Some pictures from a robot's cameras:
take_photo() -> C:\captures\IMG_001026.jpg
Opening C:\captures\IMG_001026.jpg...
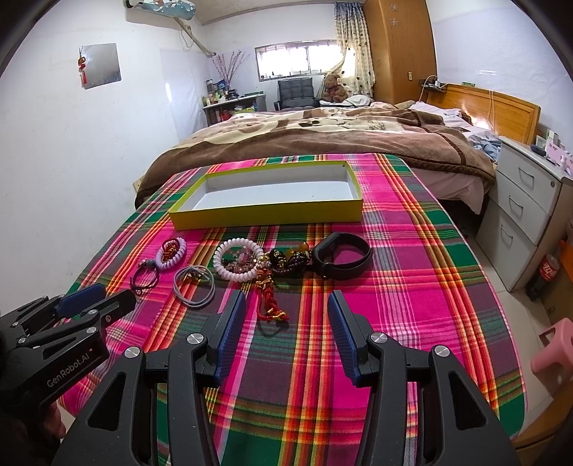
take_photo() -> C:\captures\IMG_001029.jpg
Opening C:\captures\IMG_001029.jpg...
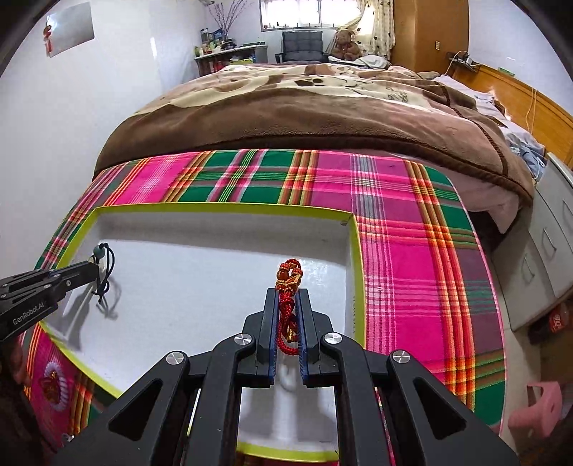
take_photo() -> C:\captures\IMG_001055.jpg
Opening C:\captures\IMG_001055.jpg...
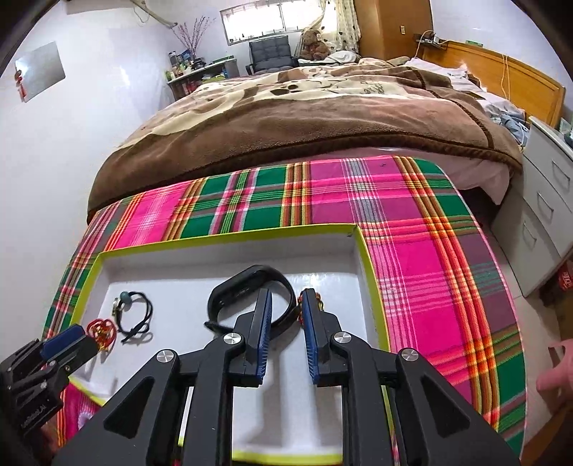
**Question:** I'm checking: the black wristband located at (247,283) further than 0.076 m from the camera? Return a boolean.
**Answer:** True

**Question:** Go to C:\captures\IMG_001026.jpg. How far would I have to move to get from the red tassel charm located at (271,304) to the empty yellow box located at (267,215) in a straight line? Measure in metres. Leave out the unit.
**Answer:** 0.131

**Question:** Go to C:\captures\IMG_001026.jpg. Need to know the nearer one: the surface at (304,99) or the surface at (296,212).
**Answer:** surface at (296,212)

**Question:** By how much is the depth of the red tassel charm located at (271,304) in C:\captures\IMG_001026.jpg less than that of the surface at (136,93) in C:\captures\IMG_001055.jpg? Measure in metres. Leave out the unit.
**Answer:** 1.161

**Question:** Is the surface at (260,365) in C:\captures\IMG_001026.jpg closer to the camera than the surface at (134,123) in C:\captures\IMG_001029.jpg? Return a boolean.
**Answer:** True

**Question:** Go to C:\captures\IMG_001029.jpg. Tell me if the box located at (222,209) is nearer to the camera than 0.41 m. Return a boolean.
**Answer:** True

